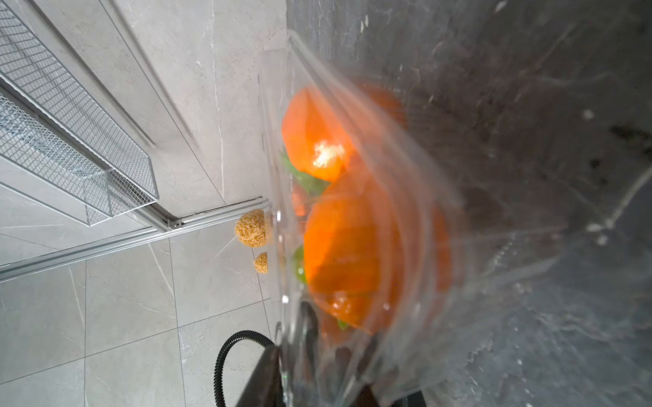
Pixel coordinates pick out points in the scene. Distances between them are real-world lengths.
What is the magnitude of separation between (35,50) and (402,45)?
1.425ft

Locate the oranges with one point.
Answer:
(353, 245)

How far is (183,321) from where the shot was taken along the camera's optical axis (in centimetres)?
70.9

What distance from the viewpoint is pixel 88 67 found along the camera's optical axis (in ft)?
1.113

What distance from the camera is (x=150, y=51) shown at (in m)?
0.348

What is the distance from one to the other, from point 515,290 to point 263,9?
0.403 metres

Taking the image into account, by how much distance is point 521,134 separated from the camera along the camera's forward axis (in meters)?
0.089

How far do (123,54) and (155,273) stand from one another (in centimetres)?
61.6

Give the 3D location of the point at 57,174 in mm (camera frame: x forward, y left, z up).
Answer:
(398, 446, 45)

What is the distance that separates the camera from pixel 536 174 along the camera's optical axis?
88 mm

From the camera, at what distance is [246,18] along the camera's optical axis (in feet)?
1.160

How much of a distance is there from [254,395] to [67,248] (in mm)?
1001

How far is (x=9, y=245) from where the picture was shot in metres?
0.616

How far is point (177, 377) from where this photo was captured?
65.8 cm

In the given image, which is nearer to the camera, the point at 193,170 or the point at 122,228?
the point at 193,170

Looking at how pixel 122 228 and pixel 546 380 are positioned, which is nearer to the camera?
pixel 546 380

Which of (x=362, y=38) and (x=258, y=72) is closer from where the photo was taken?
(x=362, y=38)

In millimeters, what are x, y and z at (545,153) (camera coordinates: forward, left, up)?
(84, -67, 14)
